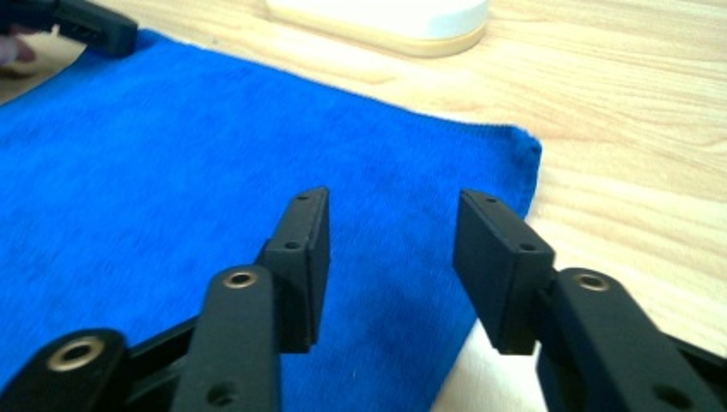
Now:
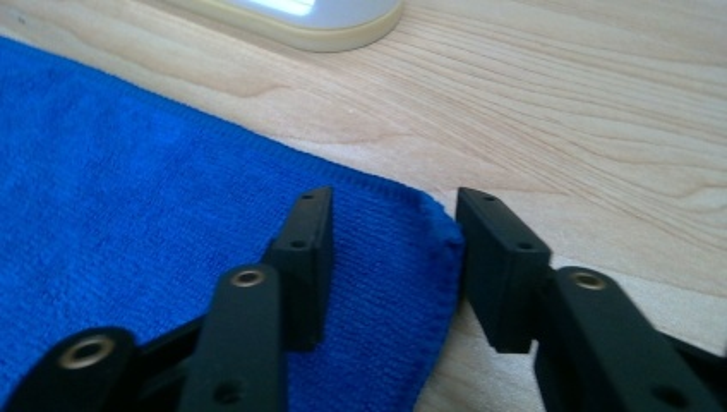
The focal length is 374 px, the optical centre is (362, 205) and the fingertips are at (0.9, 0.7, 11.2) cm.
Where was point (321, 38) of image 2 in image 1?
[424, 47]
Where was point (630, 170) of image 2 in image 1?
[664, 129]
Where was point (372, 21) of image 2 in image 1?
[462, 36]
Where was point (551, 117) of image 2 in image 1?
[601, 96]
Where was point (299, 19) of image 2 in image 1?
[407, 33]
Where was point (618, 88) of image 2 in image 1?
[655, 78]
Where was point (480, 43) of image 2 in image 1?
[545, 51]
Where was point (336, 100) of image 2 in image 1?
[440, 86]
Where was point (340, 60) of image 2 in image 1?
[440, 63]
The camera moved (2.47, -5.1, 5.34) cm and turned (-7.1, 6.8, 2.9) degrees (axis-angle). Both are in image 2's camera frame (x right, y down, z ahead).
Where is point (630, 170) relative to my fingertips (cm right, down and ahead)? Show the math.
In image 1: (664, 129)
Lens distortion: small
Without the rotation = (664, 129) rotated by (7.1, -6.8, -2.9) degrees = (600, 74)
Disparity in y = 74 - 170 = -96 px
Pixels from centre = 74 - 205 = -131 px
Depth = (focal length * move down - pixels from centre * move ahead) / disparity = (374 * (-5.1) - (-131) * 5.34) / (-96) = (-1907.4 - (-699.54)) / (-96) = -1207.86 / (-96) = 12.6 cm
Right of the camera = (x - centre x) * depth / focal length = (630 - 362) * 12.6 / 374 = 9.0 cm
Down from the camera = (y - centre y) * depth / focal length = (170 - 205) * 12.6 / 374 = -1.2 cm
From the fingertips = (right, down, depth) - fingertips = (9.0, -1.2, 12.6) - (0.9, 0.7, 11.2) = (8.1, -1.9, 1.4) cm
Would the fingertips close on that exact spot? no
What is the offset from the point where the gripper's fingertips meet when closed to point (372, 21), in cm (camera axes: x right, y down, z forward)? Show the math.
In image 1: (462, 36)
Lens distortion: small
Without the rotation = (462, 36) rotated by (7.1, -6.8, -2.9) degrees = (411, -23)
Disparity in y = -23 - 21 = -44 px
Pixels from centre = -23 - 205 = -228 px
Depth = (focal length * move down - pixels from centre * move ahead) / disparity = (374 * (-5.1) - (-228) * 5.34) / (-44) = (-1907.4 - (-1217.52)) / (-44) = -689.88 / (-44) = 15.7 cm
Right of the camera = (x - centre x) * depth / focal length = (372 - 362) * 15.7 / 374 = 0.4 cm
Down from the camera = (y - centre y) * depth / focal length = (21 - 205) * 15.7 / 374 = -7.7 cm
From the fingertips = (right, down, depth) - fingertips = (0.4, -7.7, 15.7) - (0.9, 0.7, 11.2) = (-0.5, -8.4, 4.5) cm
Would the fingertips close on that exact spot? no
